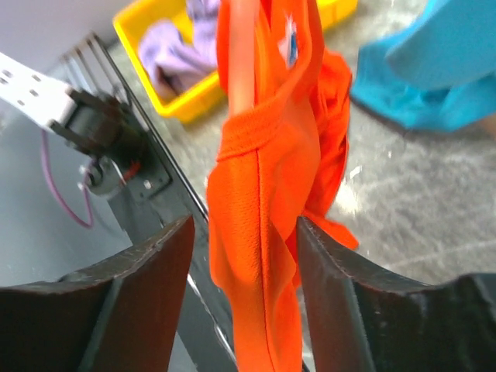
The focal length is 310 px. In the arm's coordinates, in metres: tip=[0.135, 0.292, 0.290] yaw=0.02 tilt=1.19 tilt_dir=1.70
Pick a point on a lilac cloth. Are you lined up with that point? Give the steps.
Lilac cloth: pixel (176, 65)
Going straight down, the gripper lands at: (243, 222)
Error right in the image ≈ -0.170 m
Error up in the image ≈ 0.271 m
Image right, in the arm's axes = (cos(yaw), sin(yaw)) = (cos(0.02), sin(0.02)) = (1.000, 0.020)
Image up, in the arm's axes = (-sin(yaw), cos(yaw)) = (-0.020, 1.000)
Move = error right × image right + error up × image up = -0.170 × (1.000, 0.020) + 0.271 × (-0.020, 1.000) = (-0.175, 0.268) m
Goal = tip + move = (0.135, 0.292) + (-0.175, 0.268) = (-0.040, 0.560) m
Length of the move = √((-0.175)² + 0.268²) = 0.320 m
Lined up (within 0.02 m)? 0.320 ≥ 0.02, so no
